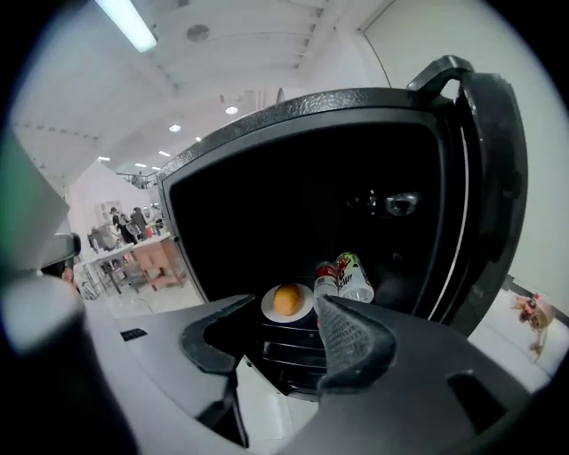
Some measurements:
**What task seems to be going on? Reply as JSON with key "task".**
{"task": "reaching toward items in a dark compartment"}

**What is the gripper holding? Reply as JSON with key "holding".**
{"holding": null}

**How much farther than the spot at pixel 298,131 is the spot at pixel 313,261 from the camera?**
about 0.395m

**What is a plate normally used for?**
A plate is normally used for holding or serving food.

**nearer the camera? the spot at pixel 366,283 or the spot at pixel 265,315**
the spot at pixel 366,283

